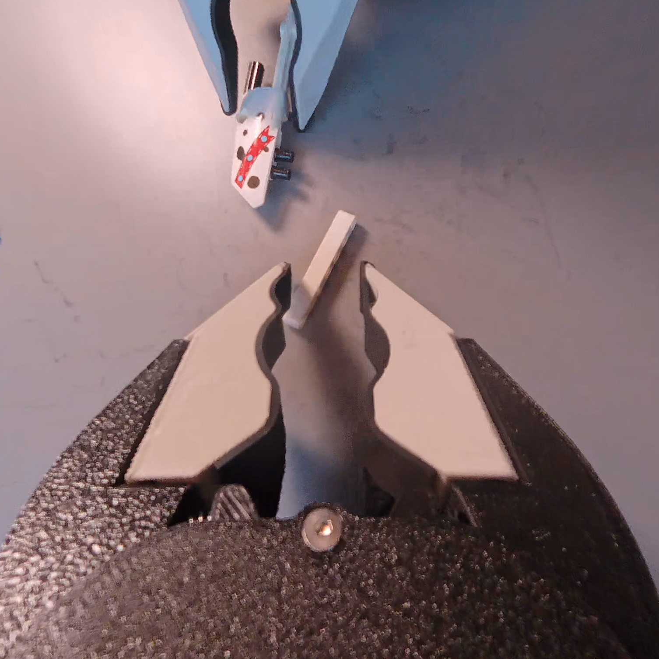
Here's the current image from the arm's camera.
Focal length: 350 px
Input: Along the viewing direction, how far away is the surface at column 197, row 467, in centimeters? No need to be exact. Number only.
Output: 7
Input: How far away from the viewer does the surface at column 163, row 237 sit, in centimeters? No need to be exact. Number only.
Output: 17
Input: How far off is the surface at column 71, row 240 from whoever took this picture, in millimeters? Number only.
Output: 175
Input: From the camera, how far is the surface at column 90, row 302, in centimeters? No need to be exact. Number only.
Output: 17
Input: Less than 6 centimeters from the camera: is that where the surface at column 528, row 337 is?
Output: No.
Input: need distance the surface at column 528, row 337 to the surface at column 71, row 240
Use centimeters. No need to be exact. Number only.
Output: 22
